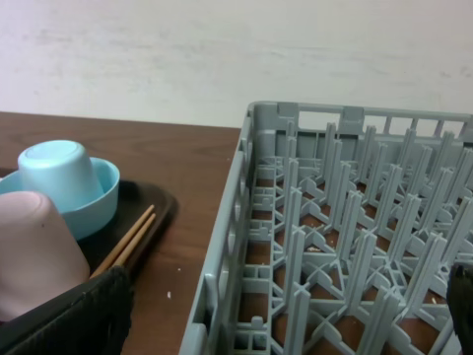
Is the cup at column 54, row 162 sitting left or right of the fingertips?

left

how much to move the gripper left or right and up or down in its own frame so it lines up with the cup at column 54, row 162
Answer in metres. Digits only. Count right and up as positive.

-0.213, -0.039

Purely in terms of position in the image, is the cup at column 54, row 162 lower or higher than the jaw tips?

higher

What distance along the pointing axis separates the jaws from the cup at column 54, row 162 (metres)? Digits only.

0.200

